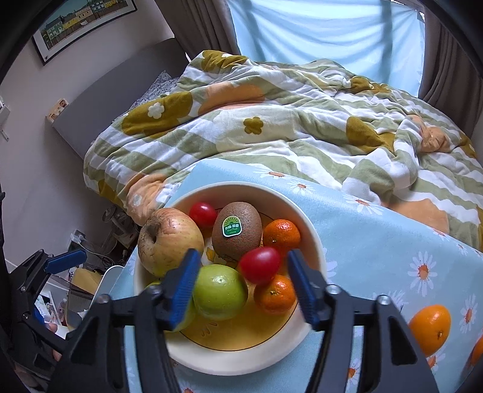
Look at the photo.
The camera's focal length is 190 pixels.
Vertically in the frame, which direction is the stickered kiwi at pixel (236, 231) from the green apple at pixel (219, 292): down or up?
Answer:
up
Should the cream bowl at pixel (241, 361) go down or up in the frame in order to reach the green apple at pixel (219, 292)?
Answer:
up
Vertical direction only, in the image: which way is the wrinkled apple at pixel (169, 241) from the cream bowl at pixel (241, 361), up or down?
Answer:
up
